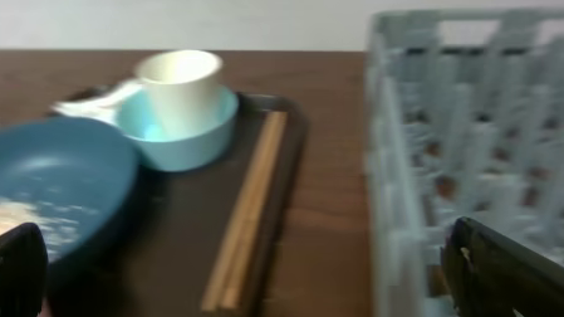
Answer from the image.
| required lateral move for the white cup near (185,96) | left |
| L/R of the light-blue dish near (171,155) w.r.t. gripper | left |
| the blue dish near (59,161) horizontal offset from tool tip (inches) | left by 6.8 |
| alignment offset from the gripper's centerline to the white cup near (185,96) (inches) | left by 1.9 and down by 2.7 |
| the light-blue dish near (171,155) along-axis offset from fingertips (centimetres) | 24.2 |
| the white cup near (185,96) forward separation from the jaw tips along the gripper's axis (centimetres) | 25.6 |
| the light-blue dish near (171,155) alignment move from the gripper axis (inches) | left by 2.4 and down by 4.7 |
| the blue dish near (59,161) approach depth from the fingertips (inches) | 10.2 |
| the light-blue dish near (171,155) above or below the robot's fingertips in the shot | above |
